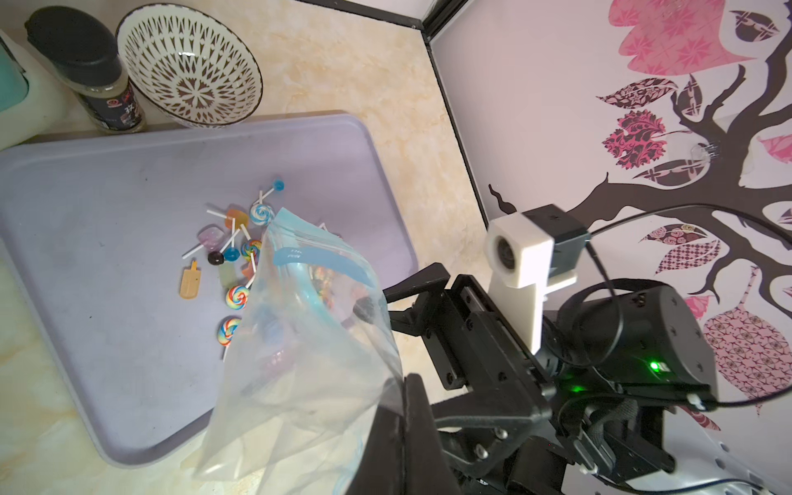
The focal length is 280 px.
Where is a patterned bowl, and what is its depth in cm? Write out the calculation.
Position in the image: (191, 66)
Edge pixels: (155, 105), (222, 24)
Size in pixels = √((222 − 155)² + (105 − 24)²) = 105 px
Actual size ≈ 10.7 cm
Distance = focal length × actual size / size in pixels = 280 × 10.7 / 105 = 28.5 cm
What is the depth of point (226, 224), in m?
0.307
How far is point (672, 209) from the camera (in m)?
0.453
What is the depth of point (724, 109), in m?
0.391
